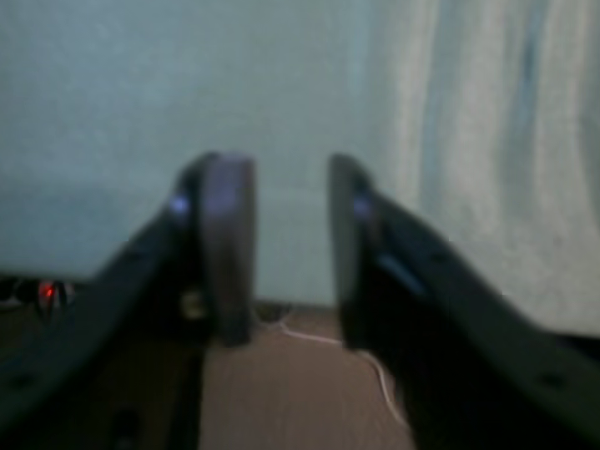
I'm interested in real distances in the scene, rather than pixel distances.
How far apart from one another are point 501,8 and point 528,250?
4.10 inches

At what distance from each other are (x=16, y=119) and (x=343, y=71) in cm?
13.0

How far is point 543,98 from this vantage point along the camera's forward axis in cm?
19.8

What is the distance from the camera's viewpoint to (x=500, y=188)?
0.646ft

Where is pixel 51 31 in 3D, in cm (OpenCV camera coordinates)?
(-9.6, -7.5, 17.3)

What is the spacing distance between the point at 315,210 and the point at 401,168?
0.041m

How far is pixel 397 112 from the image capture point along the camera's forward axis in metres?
0.191

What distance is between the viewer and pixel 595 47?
20.0cm

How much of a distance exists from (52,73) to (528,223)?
0.670ft

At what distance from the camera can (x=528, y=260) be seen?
0.200m

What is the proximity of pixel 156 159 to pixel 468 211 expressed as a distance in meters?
0.131

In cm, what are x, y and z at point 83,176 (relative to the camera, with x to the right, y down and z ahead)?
(-8.4, -1.9, 17.5)

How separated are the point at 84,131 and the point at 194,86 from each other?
46 mm

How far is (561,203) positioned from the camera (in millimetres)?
201

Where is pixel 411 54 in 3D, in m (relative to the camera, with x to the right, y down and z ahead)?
(0.047, -0.071, 0.192)

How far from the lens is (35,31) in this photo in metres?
0.173

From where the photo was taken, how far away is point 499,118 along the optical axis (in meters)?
0.196

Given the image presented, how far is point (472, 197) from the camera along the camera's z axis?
19.5 cm
